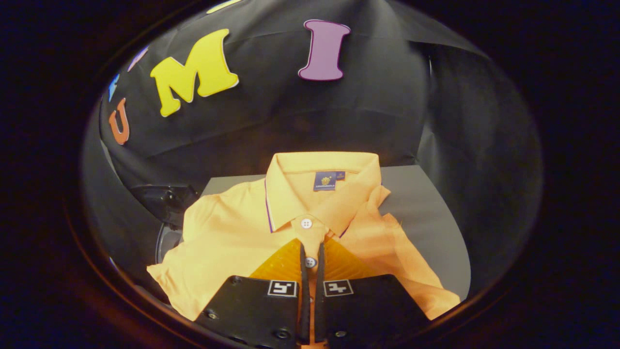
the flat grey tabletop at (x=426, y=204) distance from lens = 16.7 centimeters
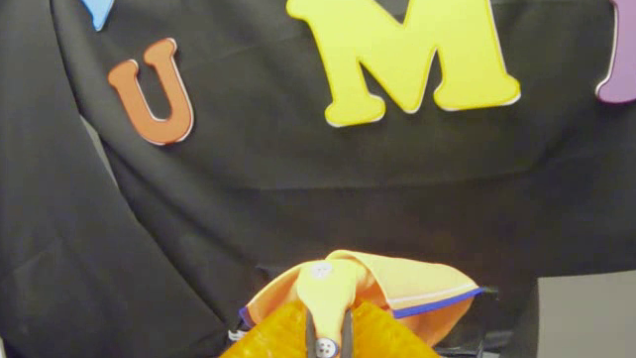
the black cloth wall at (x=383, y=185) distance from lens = 67.3 centimeters
